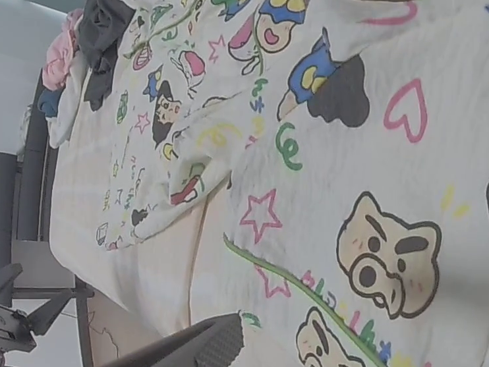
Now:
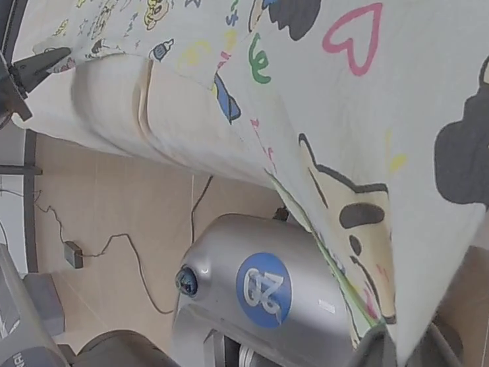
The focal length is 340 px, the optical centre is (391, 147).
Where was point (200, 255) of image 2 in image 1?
out of view
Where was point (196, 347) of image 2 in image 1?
out of view
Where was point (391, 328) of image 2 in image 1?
moved
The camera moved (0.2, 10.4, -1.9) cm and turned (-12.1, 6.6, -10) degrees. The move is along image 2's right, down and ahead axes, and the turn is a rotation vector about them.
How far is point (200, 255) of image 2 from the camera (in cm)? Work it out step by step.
In image 1: out of view, so can't triangulate
Depth: about 45.1 cm
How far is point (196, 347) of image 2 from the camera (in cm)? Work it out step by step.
In image 1: out of view, so can't triangulate
Depth: about 46.7 cm
